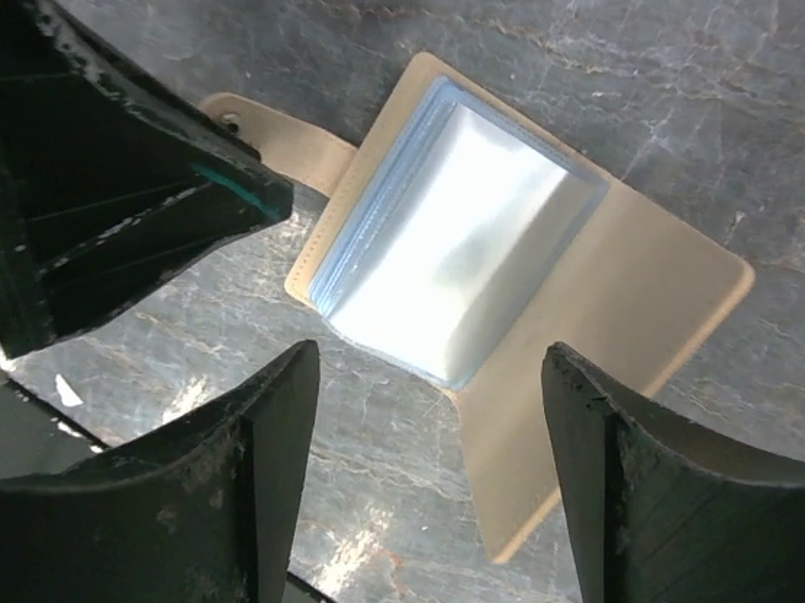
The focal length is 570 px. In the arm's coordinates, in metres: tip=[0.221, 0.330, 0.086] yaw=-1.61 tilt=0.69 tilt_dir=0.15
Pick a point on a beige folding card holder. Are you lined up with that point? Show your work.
Beige folding card holder: at (634, 293)
Spot straight below the gripper: (454, 301)
Error right in the picture ~ 0.057 m
Error up in the picture ~ 0.011 m
Picture right, in the arm's axes = (cos(yaw), sin(yaw)) = (cos(-1.61), sin(-1.61)) = (-0.039, -0.999)
Picture up, in the arm's axes = (-sin(yaw), cos(yaw)) = (0.999, -0.039)
Move = error right * picture right + error up * picture up = 0.057 * (-0.039, -0.999) + 0.011 * (0.999, -0.039) = (0.009, -0.057) m
Goal = tip + move = (0.221, 0.330) + (0.009, -0.057) = (0.230, 0.273) m
Length of the move = sqrt(0.009**2 + (-0.057)**2) = 0.058 m
Lined up (within 0.02 m)? 0.058 >= 0.02, so no
